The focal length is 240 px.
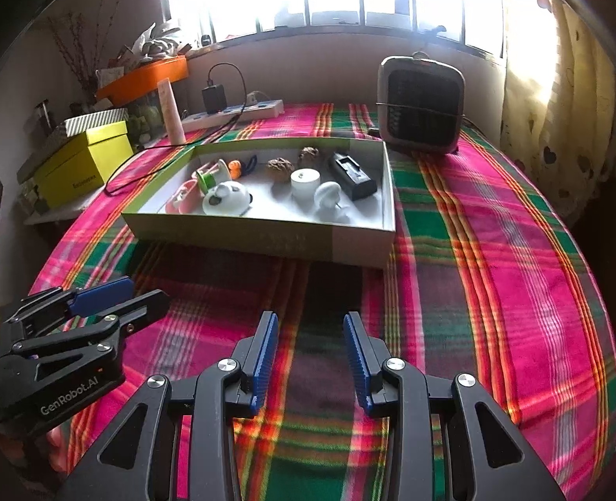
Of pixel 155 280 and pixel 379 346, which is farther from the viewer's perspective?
pixel 155 280

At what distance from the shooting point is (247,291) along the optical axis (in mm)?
159

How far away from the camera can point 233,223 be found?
6.23 inches

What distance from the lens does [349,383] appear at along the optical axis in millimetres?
113

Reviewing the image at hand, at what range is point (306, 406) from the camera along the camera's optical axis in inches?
4.17

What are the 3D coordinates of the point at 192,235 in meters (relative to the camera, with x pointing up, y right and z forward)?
(0.013, -0.092, 0.178)

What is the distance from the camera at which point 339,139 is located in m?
0.240

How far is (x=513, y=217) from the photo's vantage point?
192mm

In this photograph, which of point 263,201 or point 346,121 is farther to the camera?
point 346,121

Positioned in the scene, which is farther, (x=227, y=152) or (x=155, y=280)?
(x=227, y=152)

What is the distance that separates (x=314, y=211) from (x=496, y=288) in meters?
0.165

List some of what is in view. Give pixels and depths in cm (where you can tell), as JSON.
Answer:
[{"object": "black block", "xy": [351, 173], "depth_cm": 21.2}, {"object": "charger", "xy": [214, 99], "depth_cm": 43.7}, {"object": "orange bin", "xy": [143, 79]}, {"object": "white cylinder", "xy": [305, 182], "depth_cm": 21.0}, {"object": "yellow box", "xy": [84, 165]}, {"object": "white knob", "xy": [327, 196], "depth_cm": 20.4}]

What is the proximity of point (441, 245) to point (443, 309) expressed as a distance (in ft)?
0.194

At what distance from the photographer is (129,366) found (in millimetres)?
120

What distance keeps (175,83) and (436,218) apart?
74.6 centimetres

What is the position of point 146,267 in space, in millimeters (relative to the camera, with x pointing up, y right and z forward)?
(-15, -146, 182)

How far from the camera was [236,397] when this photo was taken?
65 millimetres

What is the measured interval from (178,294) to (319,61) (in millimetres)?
627
